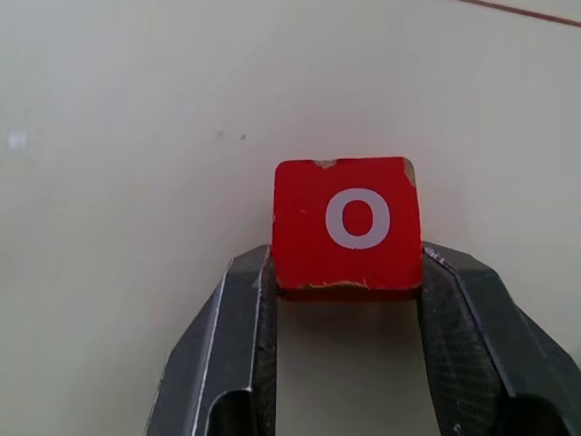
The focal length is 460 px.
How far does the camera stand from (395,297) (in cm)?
9.4

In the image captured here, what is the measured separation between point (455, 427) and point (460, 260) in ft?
0.096

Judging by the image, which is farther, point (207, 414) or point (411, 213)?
point (411, 213)

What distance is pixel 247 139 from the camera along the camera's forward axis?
0.124 m

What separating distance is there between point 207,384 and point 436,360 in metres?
0.042

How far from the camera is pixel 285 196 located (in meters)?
0.101

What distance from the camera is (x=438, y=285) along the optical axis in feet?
0.273

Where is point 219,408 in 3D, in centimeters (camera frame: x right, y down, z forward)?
(-1.0, 2.6, 6.0)

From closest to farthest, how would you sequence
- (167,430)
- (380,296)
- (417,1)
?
(167,430) → (380,296) → (417,1)

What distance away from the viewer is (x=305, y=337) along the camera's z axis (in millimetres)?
98

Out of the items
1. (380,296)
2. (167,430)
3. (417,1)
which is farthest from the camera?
(417,1)

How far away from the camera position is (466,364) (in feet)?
0.225

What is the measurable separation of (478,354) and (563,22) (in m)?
0.127

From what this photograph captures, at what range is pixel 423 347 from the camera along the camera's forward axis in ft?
0.296

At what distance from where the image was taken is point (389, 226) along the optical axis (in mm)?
97

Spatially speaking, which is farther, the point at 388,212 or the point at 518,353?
the point at 388,212

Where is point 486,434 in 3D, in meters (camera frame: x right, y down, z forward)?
(0.027, 0.030, 0.062)

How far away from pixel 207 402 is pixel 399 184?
6.0 cm

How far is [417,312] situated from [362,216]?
2.6 cm

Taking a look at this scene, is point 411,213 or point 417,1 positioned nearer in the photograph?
point 411,213

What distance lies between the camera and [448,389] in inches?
2.93

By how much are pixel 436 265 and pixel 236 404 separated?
4.6 cm

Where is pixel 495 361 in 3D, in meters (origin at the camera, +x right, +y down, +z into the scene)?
(0.028, 0.020, 0.062)
